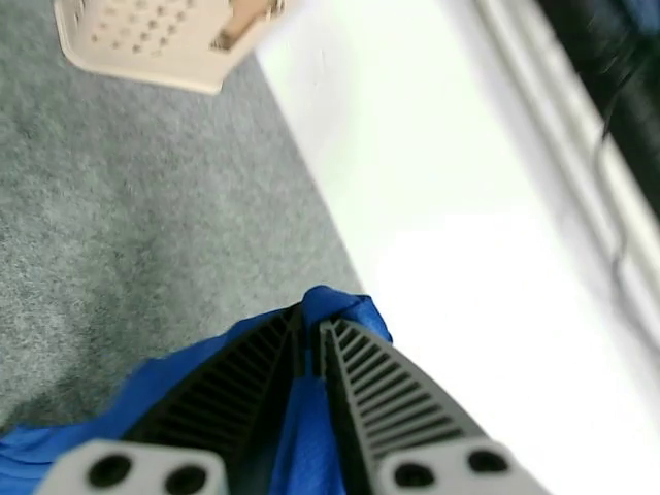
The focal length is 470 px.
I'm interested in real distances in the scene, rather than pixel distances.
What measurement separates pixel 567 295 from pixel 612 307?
0.034 metres

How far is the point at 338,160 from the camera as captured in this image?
51.9 centimetres

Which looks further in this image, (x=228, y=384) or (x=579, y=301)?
(x=579, y=301)

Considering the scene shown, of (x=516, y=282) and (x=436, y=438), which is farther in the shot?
(x=516, y=282)

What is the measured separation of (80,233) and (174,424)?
10.58 inches

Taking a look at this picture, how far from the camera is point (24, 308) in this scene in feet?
0.912

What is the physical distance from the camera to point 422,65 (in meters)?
0.450

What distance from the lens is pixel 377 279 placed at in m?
0.519

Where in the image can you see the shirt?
[340, 307]

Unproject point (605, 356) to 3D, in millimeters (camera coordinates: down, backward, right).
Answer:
(95, -396, 239)

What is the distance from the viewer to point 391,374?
0.098 m

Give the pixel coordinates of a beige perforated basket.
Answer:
[156, 35]

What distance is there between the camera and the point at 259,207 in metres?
0.430

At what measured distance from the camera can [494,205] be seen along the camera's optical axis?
0.429 m

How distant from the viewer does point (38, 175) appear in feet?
1.015

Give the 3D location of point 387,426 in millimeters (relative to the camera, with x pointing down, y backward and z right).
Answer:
(33, -84, 12)

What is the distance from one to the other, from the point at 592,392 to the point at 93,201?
0.432 m

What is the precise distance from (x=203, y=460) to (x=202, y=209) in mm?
329

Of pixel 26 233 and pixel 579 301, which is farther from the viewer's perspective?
pixel 579 301
